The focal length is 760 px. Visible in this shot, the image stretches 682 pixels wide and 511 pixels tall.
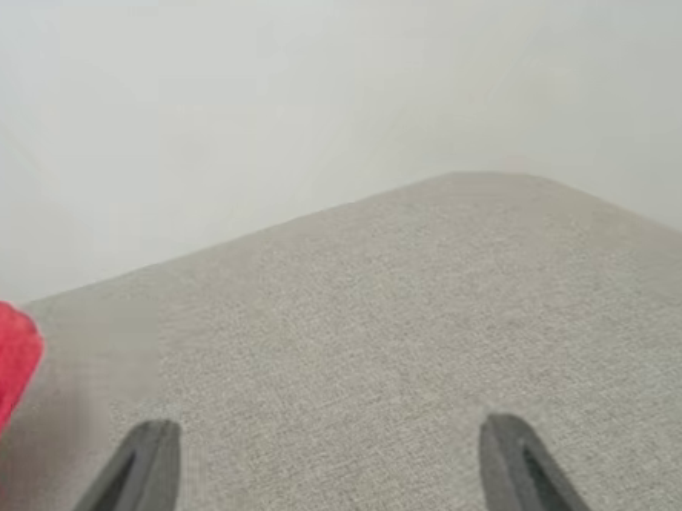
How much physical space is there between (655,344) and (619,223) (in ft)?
0.498

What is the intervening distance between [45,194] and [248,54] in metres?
0.199

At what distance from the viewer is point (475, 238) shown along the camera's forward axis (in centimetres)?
42.2

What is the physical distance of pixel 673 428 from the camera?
0.244 metres

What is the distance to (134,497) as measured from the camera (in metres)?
0.089

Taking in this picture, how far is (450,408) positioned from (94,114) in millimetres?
455

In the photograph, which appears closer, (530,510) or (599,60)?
(530,510)

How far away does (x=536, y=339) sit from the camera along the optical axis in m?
0.308

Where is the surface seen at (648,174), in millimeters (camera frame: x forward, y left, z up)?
(789, -316, 81)

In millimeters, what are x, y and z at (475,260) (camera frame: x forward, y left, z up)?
(392, -70, -3)

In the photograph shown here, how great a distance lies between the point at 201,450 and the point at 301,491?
49 mm

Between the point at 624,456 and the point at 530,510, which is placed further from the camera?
the point at 624,456

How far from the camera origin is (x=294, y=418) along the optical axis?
0.927ft

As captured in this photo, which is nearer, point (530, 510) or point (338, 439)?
point (530, 510)

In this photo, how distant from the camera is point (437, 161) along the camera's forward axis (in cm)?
72.1

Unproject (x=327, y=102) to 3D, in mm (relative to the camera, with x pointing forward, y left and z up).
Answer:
(679, 9, 127)

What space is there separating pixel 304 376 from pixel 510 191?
9.93 inches

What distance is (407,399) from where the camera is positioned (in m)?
0.283

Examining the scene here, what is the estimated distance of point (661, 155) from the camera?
787 millimetres

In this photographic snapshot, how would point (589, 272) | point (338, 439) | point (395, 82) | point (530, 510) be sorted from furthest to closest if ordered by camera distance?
point (395, 82) → point (589, 272) → point (338, 439) → point (530, 510)

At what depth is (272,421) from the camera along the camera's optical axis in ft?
0.928

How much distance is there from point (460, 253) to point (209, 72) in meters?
0.327

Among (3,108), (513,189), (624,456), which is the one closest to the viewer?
(624,456)
